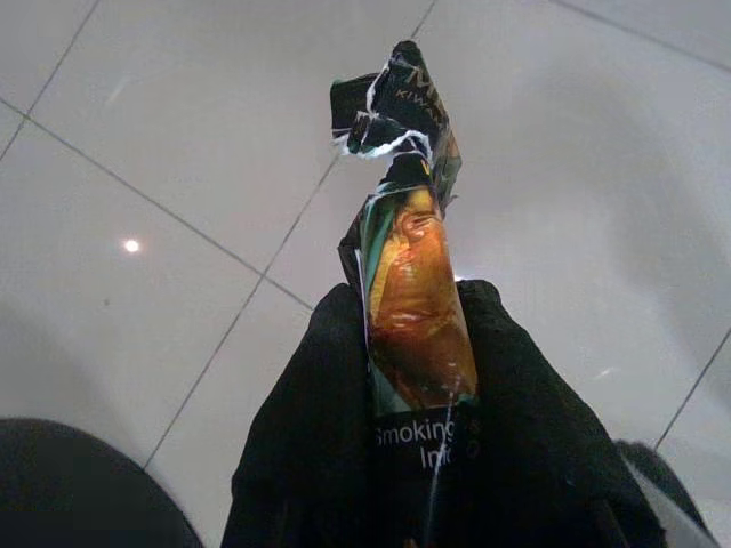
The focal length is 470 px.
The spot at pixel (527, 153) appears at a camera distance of 60 centimetres.
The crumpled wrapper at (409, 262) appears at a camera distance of 7 centimetres.
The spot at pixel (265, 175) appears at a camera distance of 69 centimetres.
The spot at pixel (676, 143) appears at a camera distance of 57 centimetres.
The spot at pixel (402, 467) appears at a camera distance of 6 centimetres.
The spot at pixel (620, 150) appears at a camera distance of 58 centimetres.
